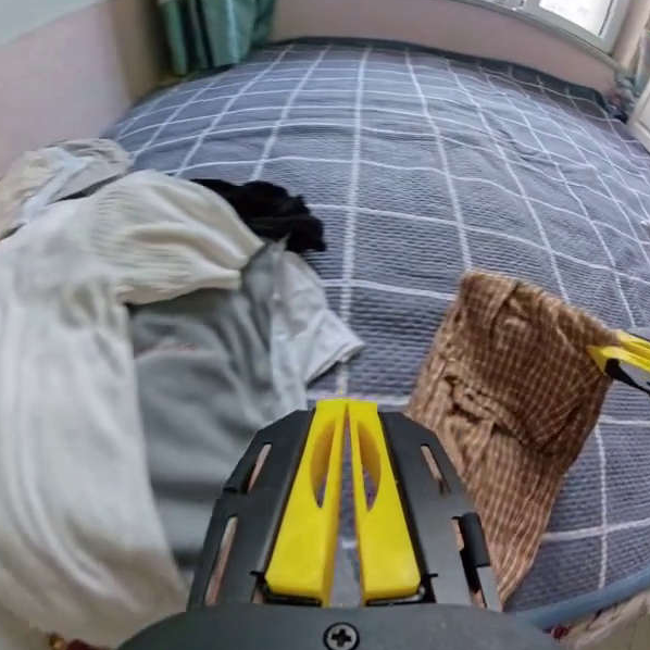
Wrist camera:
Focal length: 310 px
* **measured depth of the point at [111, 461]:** 7.1 in
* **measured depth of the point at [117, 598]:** 5.6 in
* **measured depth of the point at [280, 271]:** 14.9 in
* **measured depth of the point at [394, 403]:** 12.9 in
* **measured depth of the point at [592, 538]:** 8.9 in
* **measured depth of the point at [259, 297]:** 13.4 in
